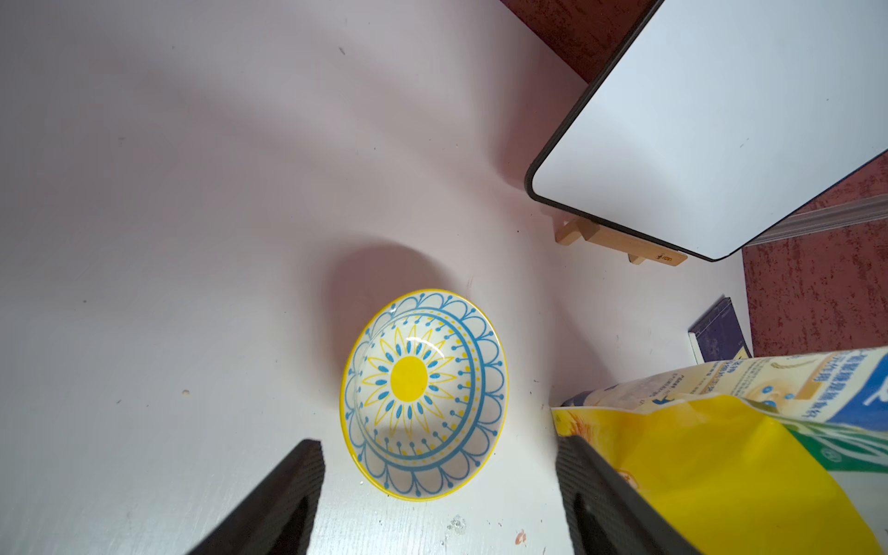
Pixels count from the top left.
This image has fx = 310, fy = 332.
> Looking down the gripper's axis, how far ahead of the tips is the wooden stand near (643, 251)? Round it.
11 in
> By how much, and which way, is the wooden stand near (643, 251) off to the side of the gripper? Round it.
Right 9 in
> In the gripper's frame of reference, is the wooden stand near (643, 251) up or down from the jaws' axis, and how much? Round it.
Down 2 in
